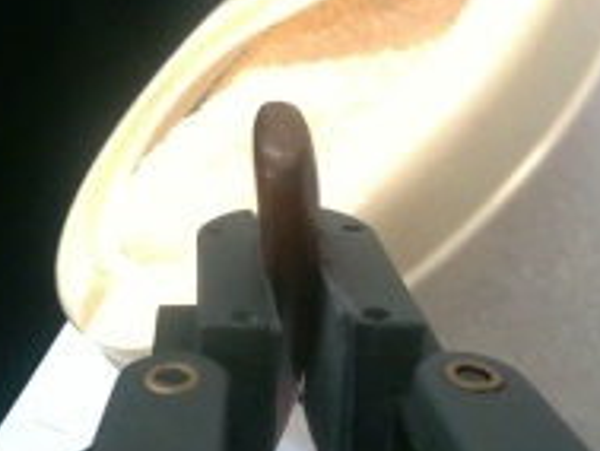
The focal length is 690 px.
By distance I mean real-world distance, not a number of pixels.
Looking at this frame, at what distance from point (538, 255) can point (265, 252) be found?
0.313 ft

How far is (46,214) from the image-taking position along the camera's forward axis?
123.6 centimetres

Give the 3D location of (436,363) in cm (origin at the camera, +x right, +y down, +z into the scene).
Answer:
(1.4, 1.5, 7.6)

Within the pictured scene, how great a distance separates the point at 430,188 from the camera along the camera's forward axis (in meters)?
0.14

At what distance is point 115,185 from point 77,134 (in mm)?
1111

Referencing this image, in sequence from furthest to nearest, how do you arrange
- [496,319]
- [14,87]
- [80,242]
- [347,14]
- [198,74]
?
[14,87] → [198,74] → [347,14] → [80,242] → [496,319]

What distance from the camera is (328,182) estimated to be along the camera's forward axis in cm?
14.8

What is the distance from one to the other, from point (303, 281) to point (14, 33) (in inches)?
50.61

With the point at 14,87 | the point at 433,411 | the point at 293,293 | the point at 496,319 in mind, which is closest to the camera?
the point at 433,411

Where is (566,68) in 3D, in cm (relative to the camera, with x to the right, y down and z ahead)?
(5.3, -3.2, 14.7)

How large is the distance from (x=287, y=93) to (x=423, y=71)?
10.4cm

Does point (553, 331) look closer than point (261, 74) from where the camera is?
Yes

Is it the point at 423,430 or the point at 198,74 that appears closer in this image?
the point at 423,430

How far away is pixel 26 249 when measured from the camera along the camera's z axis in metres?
1.20

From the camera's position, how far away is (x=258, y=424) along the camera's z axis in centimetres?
8.0

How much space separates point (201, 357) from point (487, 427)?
2.9 cm

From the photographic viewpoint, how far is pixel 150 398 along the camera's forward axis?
2.64 inches

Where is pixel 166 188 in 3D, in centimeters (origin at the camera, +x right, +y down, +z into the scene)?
(-4.6, -1.2, 23.1)

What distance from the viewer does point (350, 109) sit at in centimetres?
22.7

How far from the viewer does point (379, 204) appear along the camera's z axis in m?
0.14

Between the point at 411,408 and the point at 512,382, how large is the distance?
0.01 meters

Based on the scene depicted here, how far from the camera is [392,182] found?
0.14 metres

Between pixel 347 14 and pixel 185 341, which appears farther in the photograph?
pixel 347 14
